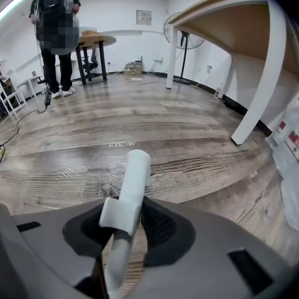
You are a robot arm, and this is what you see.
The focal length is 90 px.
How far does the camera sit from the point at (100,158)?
It's 22.7 centimetres away.

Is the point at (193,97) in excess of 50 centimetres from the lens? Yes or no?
yes

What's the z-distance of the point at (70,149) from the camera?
22.9 centimetres or so.

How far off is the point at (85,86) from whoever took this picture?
That's 99.9 centimetres.

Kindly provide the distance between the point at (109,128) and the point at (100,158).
Around 14.0 centimetres.

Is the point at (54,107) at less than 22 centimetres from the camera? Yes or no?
no

